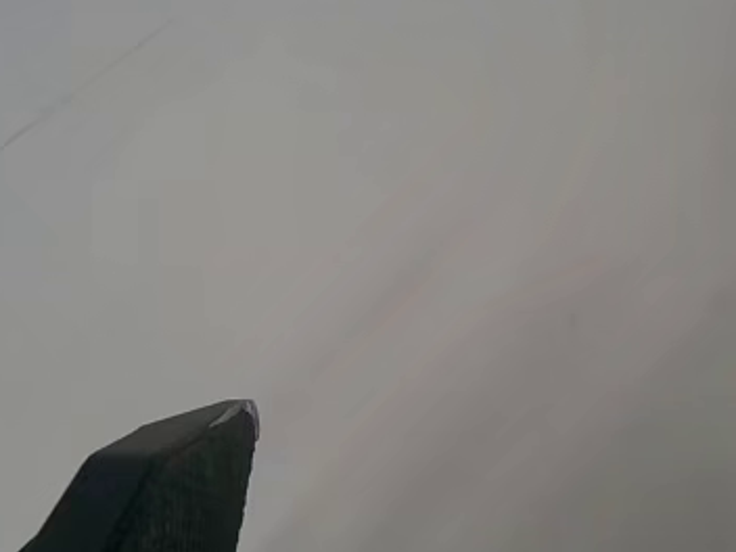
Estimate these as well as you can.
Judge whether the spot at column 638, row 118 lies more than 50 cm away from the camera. no
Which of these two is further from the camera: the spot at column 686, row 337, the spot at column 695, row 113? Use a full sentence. Seen from the camera, of the spot at column 686, row 337 and the spot at column 695, row 113 the further one is the spot at column 695, row 113.
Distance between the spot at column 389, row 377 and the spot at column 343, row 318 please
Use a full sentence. The spot at column 343, row 318 lies at a distance from the spot at column 389, row 377 of about 2.0 cm.
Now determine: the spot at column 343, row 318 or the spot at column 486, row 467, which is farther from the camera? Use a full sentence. Seen from the camera, of the spot at column 343, row 318 and the spot at column 486, row 467 the further one is the spot at column 343, row 318.
